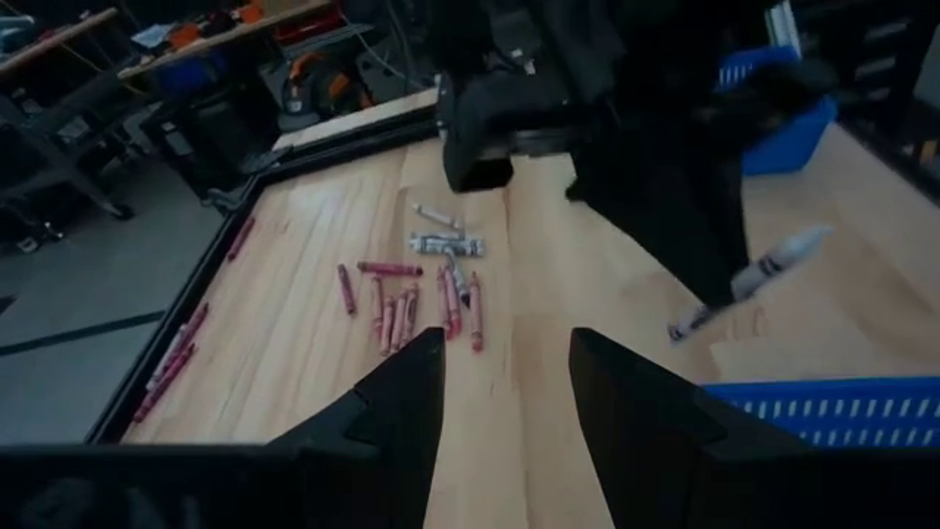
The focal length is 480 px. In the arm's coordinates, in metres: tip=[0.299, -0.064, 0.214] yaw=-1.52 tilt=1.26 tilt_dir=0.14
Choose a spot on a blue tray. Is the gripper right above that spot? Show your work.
Blue tray: pixel (862, 412)
Going straight down, the gripper lands: below the image
Offset right in the image ≈ 0.149 m
Offset up in the image ≈ 0.070 m
Image right, in the arm's axes = (cos(yaw), sin(yaw)) = (cos(-1.52), sin(-1.52)) = (0.051, -0.999)
Image up, in the arm's axes = (-sin(yaw), cos(yaw)) = (0.999, 0.051)
Move = offset right × image right + offset up × image up = 0.149 × (0.051, -0.999) + 0.070 × (0.999, 0.051) = (0.078, -0.145) m
Goal = tip + move = (0.299, -0.064) + (0.078, -0.145) = (0.377, -0.209) m
Distance to move = √(0.078² + (-0.145)²) = 0.165 m
Lined up (within 0.02 m)? 0.165 ≥ 0.02, so no
